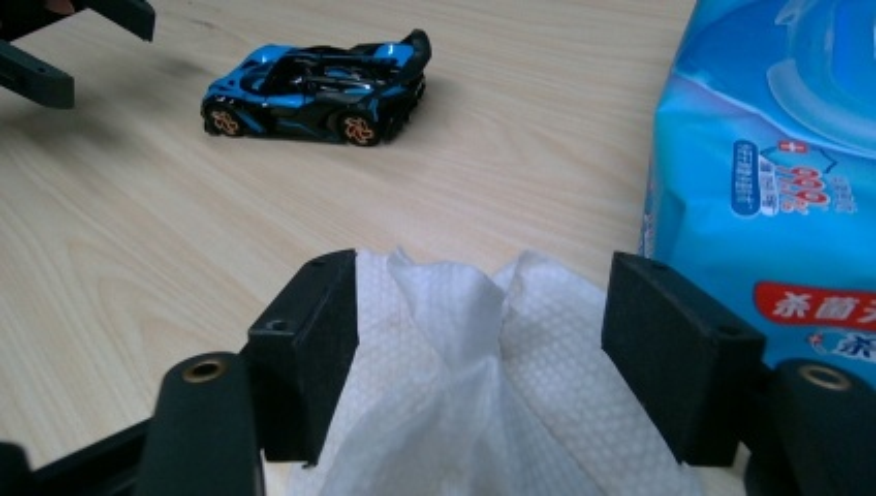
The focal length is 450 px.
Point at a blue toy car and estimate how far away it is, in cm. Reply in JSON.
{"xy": [327, 94], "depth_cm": 23.8}
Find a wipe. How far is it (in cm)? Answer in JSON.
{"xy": [488, 408], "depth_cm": 13.5}
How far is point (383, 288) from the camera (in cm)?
18.3
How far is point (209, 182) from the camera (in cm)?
24.8
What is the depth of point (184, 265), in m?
0.210
